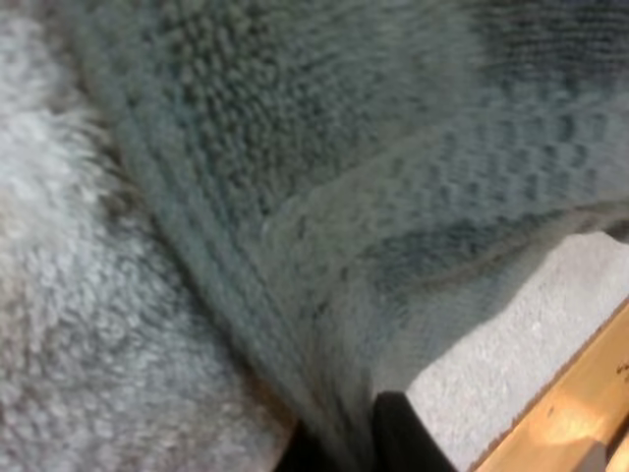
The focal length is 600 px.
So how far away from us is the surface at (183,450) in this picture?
roughly 108 mm

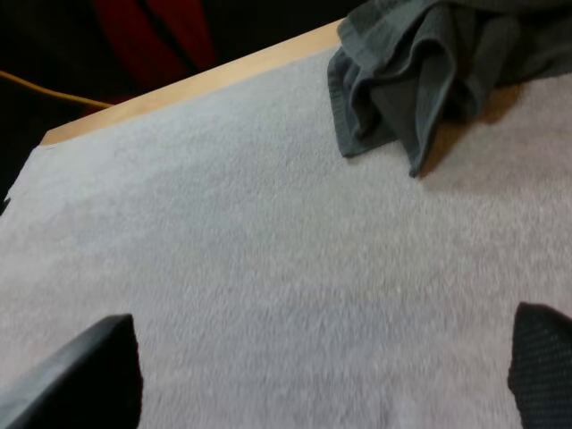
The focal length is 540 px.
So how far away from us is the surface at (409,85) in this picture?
roughly 461 mm

